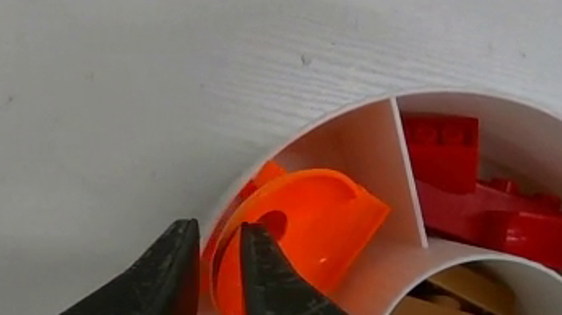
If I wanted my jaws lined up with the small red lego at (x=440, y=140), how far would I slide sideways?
Around 6.6 centimetres right.
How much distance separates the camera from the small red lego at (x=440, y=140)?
About 18.9 centimetres from the camera.
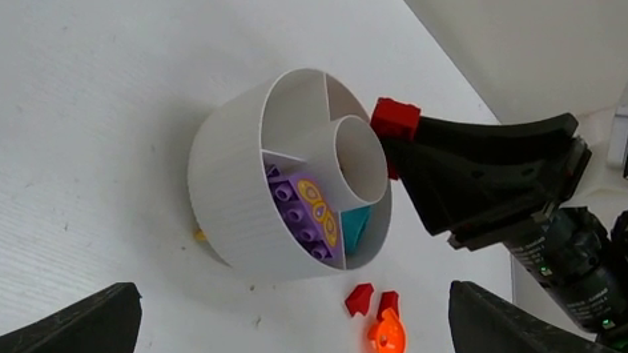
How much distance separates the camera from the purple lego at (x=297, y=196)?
About 31.1 centimetres from the camera.
